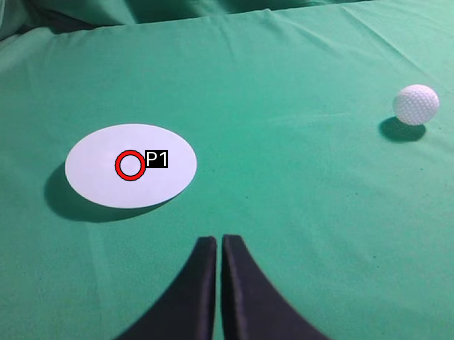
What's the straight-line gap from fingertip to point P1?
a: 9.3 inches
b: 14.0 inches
a: 9.3 inches
